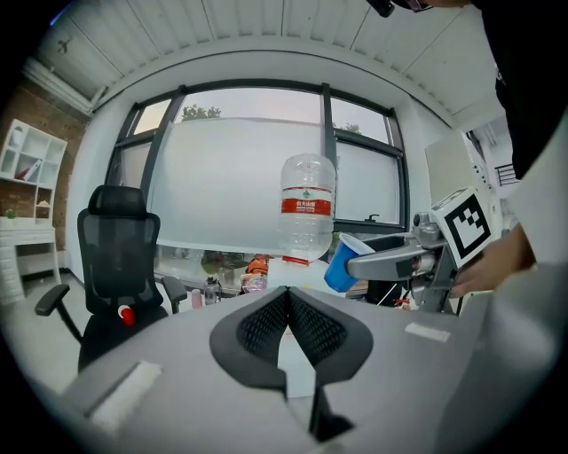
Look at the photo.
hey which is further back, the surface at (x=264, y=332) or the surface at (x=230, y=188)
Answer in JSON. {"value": "surface at (x=230, y=188)"}
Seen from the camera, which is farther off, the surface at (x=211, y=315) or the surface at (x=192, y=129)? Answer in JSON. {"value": "surface at (x=192, y=129)"}
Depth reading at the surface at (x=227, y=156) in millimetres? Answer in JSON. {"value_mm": 1011}
